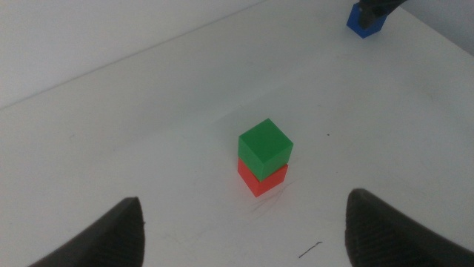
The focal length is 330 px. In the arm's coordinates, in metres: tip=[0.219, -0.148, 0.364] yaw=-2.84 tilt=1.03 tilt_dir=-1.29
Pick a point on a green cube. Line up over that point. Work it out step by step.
Green cube: at (265, 145)
Spot straight below the gripper: below the image
Offset right in the image ≈ 0.034 m
Offset up in the image ≈ 0.186 m
Image right, in the arm's axes = (cos(yaw), sin(yaw)) = (cos(-2.84), sin(-2.84)) = (-0.955, -0.297)
Image up, in the arm's axes = (-sin(yaw), cos(yaw)) = (0.297, -0.955)
Move = offset right × image right + offset up × image up = 0.034 × (-0.955, -0.297) + 0.186 × (0.297, -0.955) = (0.023, -0.188) m
Target = tip + move = (0.219, -0.148) + (0.023, -0.188) = (0.242, -0.336) m
Length of the move = √(0.023² + (-0.188)²) = 0.189 m
Lined up before the move (within 0.02 m)? 0.189 ≥ 0.02, so no
